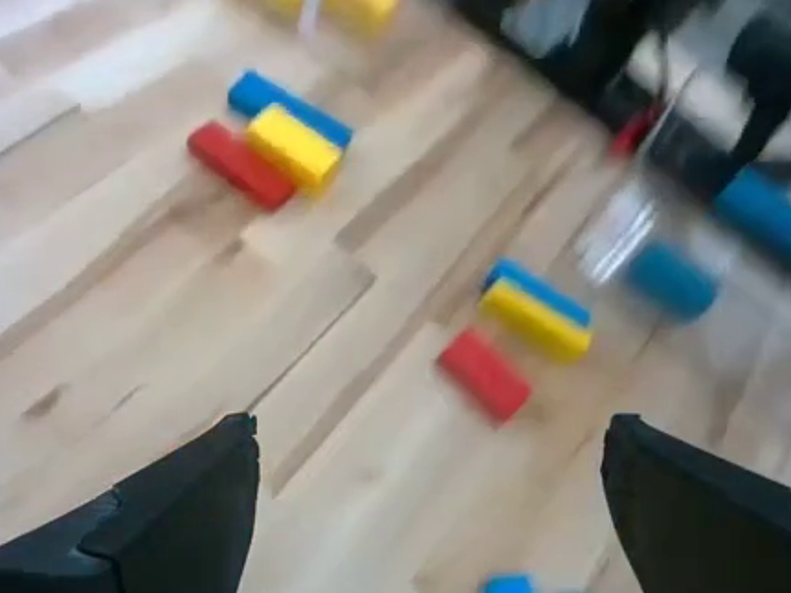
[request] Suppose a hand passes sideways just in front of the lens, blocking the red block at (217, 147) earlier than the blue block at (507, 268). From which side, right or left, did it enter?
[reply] left
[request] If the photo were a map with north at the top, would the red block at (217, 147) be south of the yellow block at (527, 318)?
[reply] no
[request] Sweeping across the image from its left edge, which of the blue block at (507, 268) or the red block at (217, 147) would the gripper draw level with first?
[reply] the red block
